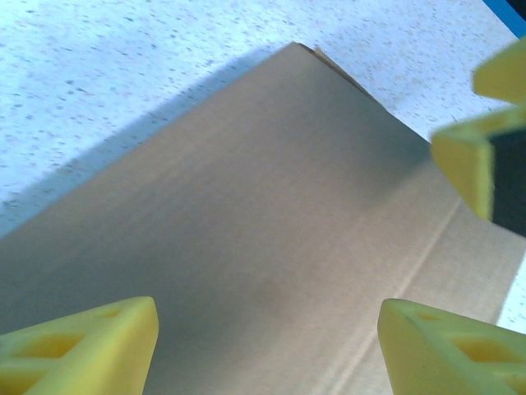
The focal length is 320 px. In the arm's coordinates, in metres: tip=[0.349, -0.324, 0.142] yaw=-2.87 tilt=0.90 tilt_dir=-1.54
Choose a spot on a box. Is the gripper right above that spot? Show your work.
Box: pixel (288, 207)
Going straight down, the gripper lands at: (230, 319)
Gap right in the picture ≈ 0.029 m
Gap up in the picture ≈ 0.057 m
Picture right, in the arm's axes = (cos(yaw), sin(yaw)) = (cos(-2.87), sin(-2.87)) = (-0.963, -0.268)
Picture up, in the arm's axes = (-sin(yaw), cos(yaw)) = (0.268, -0.963)
Move = gap right × picture right + gap up × picture up = 0.029 × (-0.963, -0.268) + 0.057 × (0.268, -0.963) = (-0.013, -0.063) m
New position = tip + move = (0.349, -0.324) + (-0.013, -0.063) = (0.336, -0.387) m
Distance to move = √((-0.013)² + (-0.063)²) = 0.064 m
Lined up (within 0.02 m)? 0.064 ≥ 0.02, so no
